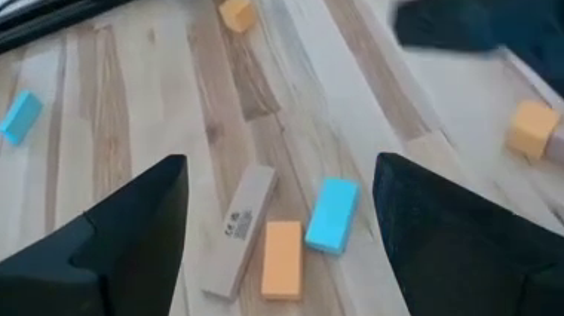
relative to the orange block @ (536, 119), is the cyan block @ (331, 218) left or right in the picture?
left
Considering only the image's vertical axis, to reach the cyan block @ (331, 218), which way does the orange block @ (536, 119) need to move?
down
Is it true that advancing the gripper 40 cm would make its fingertips undershoot the cyan block @ (331, 218)?
no
